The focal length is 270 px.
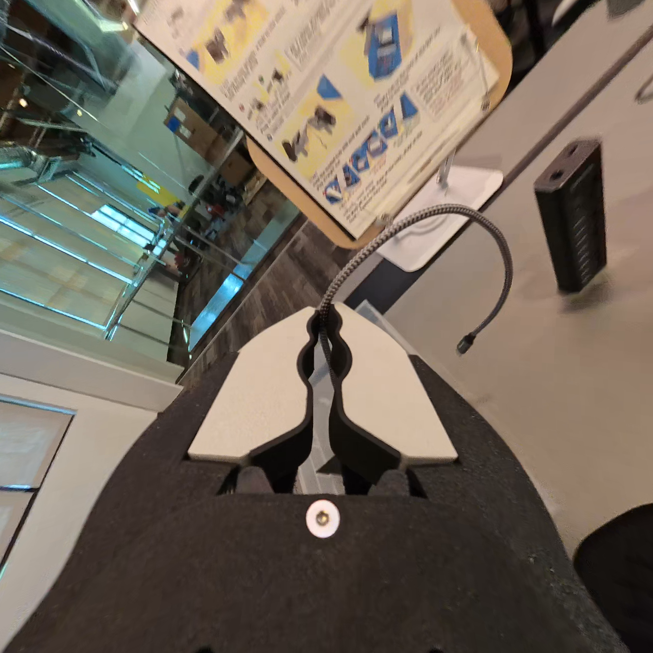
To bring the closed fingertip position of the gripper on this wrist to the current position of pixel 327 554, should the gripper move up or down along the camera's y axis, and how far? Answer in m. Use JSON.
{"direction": "down", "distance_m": 0.046}

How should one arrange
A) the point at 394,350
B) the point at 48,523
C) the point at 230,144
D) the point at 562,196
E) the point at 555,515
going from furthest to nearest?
1. the point at 230,144
2. the point at 48,523
3. the point at 555,515
4. the point at 562,196
5. the point at 394,350

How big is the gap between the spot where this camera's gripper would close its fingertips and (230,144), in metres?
3.066

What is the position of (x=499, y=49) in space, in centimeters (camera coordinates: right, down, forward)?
(23.1, -36.9, 36.6)

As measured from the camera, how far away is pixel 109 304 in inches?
157.23

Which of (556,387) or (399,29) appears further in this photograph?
(399,29)

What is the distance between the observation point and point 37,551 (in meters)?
1.749

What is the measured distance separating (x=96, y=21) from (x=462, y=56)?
616.9cm

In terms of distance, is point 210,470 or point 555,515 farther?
point 555,515

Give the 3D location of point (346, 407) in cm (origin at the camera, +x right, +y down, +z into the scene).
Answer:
(0.5, 2.2, 7.5)

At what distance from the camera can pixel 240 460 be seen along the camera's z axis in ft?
0.205

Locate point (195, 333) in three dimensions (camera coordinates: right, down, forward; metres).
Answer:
(-1.725, 0.092, 3.614)

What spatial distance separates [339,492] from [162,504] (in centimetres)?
36.8

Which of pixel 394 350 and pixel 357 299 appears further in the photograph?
pixel 357 299

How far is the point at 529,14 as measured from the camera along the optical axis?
1.423m

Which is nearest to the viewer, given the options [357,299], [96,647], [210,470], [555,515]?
[96,647]

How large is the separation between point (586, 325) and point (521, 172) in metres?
0.298

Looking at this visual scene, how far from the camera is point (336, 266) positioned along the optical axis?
6.719 feet

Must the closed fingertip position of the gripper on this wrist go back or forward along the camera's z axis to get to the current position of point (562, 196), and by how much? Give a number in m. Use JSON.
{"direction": "forward", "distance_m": 0.087}

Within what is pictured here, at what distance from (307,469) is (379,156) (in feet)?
1.466

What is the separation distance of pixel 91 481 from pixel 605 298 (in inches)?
125.84

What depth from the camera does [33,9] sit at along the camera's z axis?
3.009 m

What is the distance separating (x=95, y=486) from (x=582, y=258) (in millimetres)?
3175

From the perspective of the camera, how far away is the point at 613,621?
0.663 ft

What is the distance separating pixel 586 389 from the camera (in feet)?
0.926

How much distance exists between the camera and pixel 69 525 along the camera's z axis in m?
1.937

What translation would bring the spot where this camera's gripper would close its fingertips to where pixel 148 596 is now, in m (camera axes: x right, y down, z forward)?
(-0.025, 0.048, -0.104)
